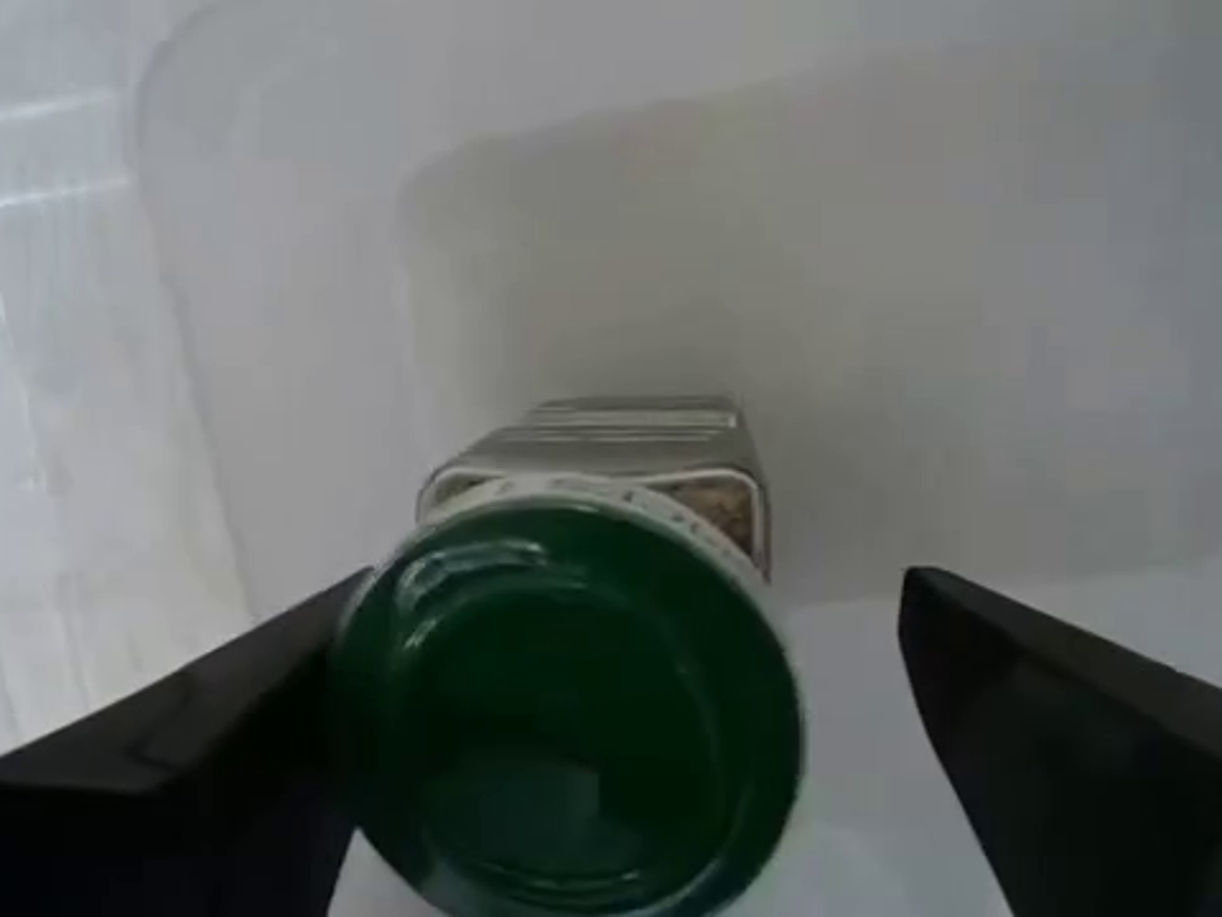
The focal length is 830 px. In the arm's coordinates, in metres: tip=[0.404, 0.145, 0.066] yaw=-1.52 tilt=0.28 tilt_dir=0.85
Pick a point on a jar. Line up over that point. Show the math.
Jar: pixel (576, 668)
Where the gripper would land: (659, 610)
Offset right in the picture ≈ -0.003 m
Offset up in the picture ≈ 0.007 m (as if seen from straight overhead; perspective puts the point's pixel below the landing spot)
Picture right, in the arm's axes = (cos(yaw), sin(yaw)) = (cos(-1.52), sin(-1.52)) = (0.051, -0.999)
Picture up, in the arm's axes = (-sin(yaw), cos(yaw)) = (0.999, 0.051)
Move = offset right * picture right + offset up * picture up = -0.003 * (0.051, -0.999) + 0.007 * (0.999, 0.051) = (0.007, 0.003) m
New position = tip + move = (0.404, 0.145) + (0.007, 0.003) = (0.411, 0.148) m
Distance to move = sqrt(0.007^2 + 0.003^2) = 0.008 m
Lined up before moving (within 0.02 m)? 0.008 < 0.02, so yes
